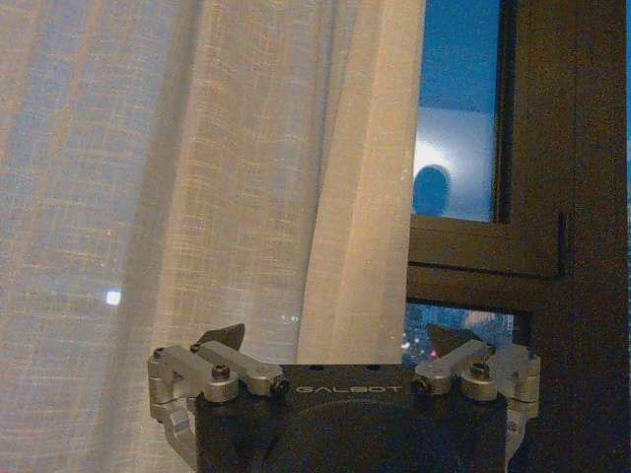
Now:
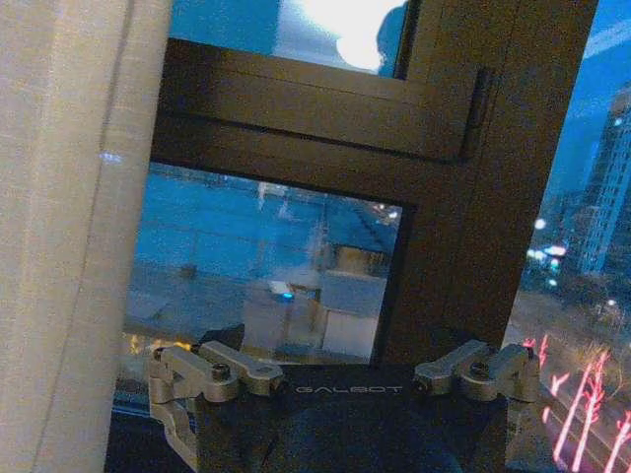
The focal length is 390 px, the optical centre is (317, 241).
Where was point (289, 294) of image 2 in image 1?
hidden
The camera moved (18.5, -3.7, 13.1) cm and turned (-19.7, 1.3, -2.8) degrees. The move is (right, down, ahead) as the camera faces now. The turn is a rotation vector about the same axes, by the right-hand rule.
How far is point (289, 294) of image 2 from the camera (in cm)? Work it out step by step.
In image 1: hidden, so can't triangulate
Depth ~ 51.8 cm
